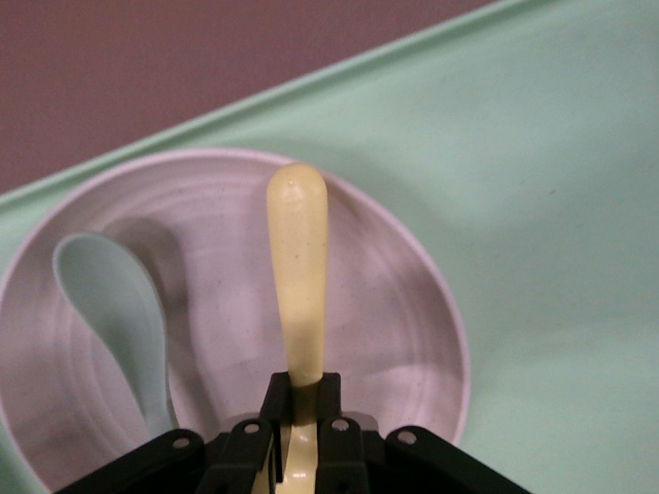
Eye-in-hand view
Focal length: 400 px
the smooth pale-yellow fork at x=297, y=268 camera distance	13 centimeters
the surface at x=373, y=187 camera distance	17 centimeters
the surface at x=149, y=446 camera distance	11 centimeters
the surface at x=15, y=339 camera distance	17 centimeters
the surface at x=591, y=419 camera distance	19 centimeters
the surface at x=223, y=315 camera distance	18 centimeters
